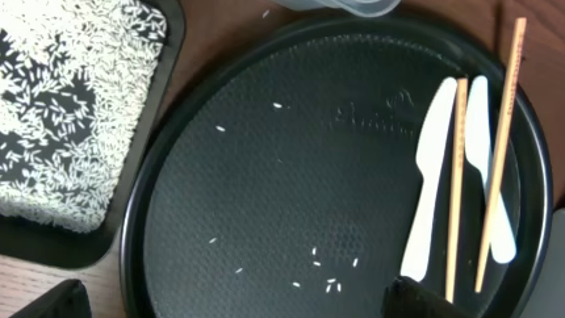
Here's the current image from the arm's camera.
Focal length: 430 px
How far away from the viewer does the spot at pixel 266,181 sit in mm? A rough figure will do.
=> It's about 322mm away.
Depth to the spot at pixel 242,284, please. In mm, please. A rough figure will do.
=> It's about 336mm away.
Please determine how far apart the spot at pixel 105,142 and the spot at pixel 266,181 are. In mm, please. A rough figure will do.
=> 119mm
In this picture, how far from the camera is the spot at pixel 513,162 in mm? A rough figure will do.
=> 384mm, roughly.
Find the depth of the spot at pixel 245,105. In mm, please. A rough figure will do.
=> The spot at pixel 245,105 sits about 303mm away.
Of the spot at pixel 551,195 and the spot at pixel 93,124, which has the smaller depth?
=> The spot at pixel 93,124, by the look of it.
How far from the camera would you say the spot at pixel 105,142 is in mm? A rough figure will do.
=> 281mm from the camera.
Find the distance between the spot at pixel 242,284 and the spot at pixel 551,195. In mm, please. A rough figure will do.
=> About 270mm, straight-line.
